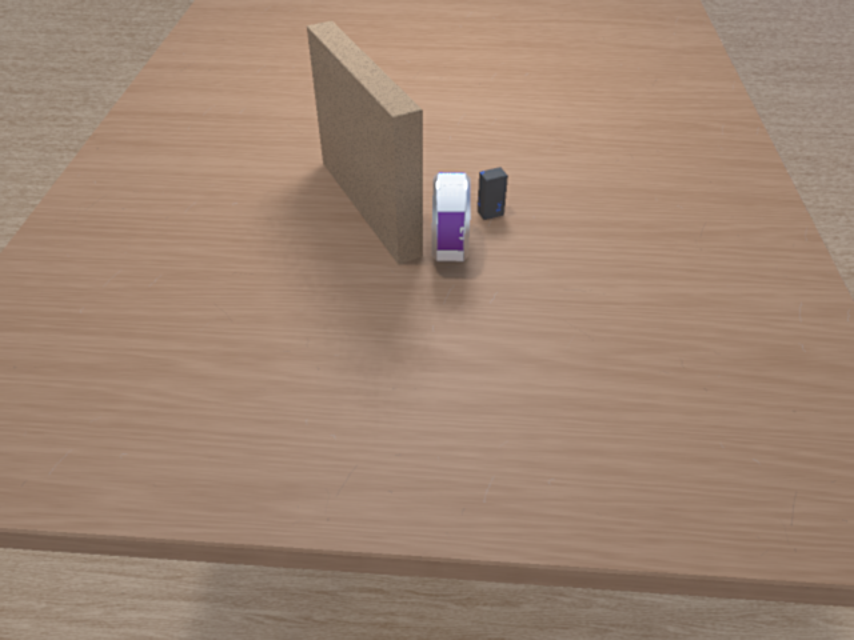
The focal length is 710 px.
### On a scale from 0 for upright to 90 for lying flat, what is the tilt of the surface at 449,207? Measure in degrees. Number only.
49

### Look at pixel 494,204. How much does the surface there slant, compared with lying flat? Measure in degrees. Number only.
90

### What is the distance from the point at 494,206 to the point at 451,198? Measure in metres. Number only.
0.109

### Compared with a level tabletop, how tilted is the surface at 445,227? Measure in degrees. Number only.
66

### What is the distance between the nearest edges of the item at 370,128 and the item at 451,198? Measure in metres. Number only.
0.009

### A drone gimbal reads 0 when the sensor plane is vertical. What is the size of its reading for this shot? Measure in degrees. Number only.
45

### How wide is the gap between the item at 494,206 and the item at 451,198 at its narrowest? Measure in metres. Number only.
0.022

